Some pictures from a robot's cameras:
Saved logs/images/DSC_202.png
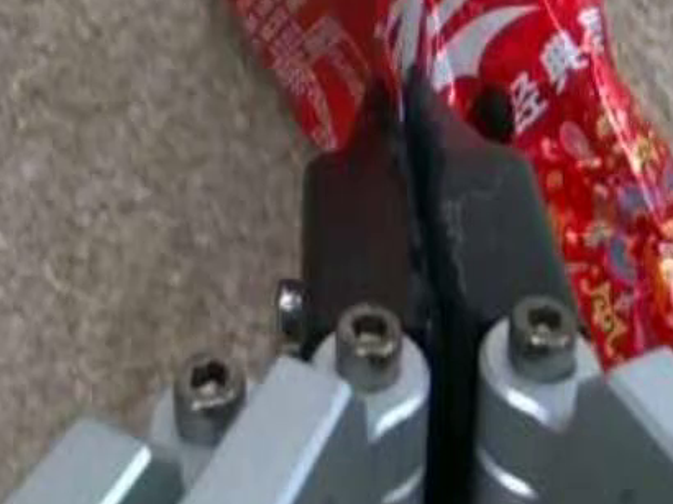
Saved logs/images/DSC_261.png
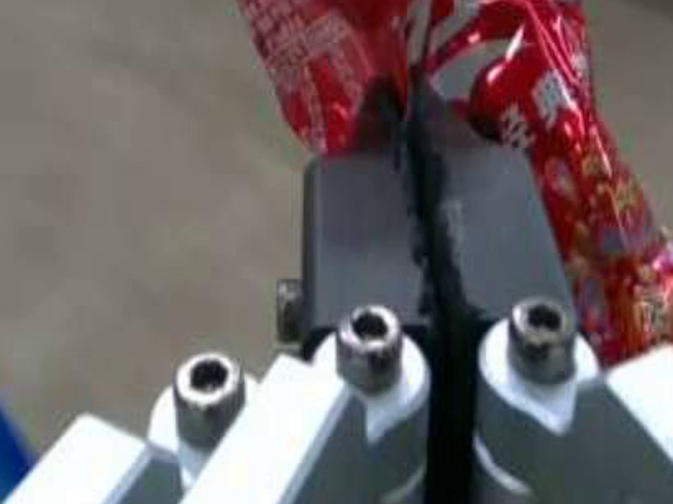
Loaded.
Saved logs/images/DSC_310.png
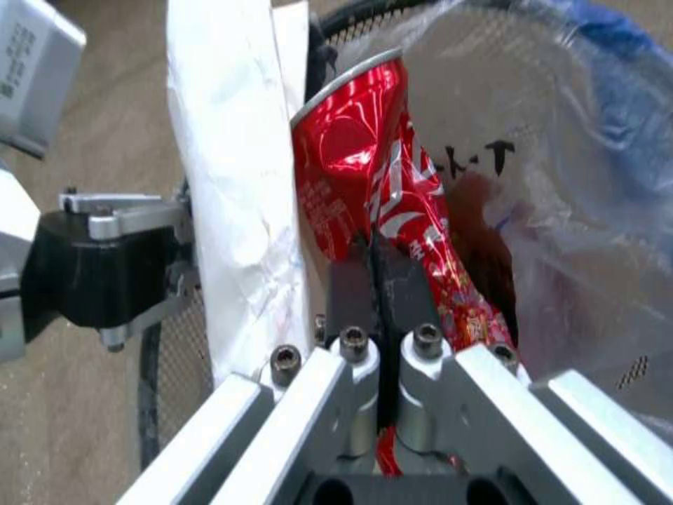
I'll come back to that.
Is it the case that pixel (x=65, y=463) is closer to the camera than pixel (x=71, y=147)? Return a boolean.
True
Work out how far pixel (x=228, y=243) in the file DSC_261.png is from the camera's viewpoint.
Roughly 105.0cm.
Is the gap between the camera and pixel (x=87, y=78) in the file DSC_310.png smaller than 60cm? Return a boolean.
False
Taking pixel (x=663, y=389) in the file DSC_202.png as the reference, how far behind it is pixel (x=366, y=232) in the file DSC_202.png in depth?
Roughly 3.2cm.
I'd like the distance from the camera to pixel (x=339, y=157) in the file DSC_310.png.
Roughly 12.4cm.
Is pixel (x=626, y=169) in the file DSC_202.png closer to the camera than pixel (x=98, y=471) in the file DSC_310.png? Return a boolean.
True
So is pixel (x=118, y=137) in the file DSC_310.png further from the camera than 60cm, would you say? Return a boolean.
True
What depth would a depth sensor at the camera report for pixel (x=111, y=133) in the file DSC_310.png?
Roughly 88.7cm.
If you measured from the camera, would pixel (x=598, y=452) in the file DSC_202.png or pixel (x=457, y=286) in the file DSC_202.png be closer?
Pixel (x=598, y=452) in the file DSC_202.png.
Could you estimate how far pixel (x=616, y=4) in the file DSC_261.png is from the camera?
Roughly 157.3cm.
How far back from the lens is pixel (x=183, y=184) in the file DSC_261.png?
Roughly 113.5cm.
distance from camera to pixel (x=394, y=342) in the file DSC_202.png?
Roughly 9.4cm.
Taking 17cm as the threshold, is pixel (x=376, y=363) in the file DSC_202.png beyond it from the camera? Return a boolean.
False
